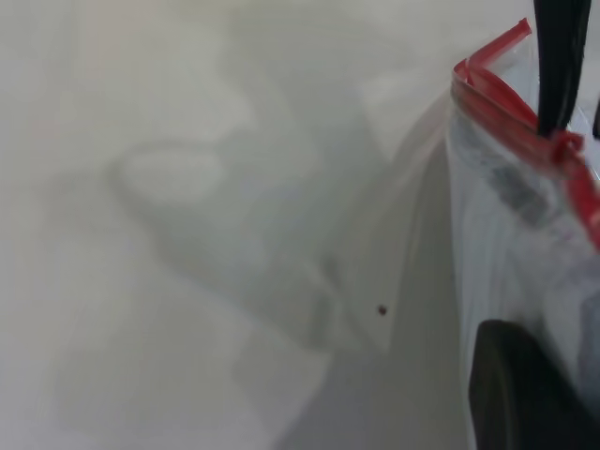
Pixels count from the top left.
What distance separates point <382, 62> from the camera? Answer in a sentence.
In camera coordinates, point <382, 62> has a depth of 34.6 centimeters.
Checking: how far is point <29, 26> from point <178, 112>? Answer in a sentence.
Measured in 3D, the distance from point <29, 26> to point <178, 112> is 9.6 centimeters.
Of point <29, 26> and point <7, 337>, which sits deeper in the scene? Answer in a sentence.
Given point <29, 26> and point <7, 337>, the farther one from the lens is point <29, 26>.
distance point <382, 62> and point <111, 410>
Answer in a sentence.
Measured point to point, point <382, 62> and point <111, 410> are 24.4 centimeters apart.
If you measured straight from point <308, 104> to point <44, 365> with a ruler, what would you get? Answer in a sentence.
The distance of point <308, 104> from point <44, 365> is about 18.4 centimeters.
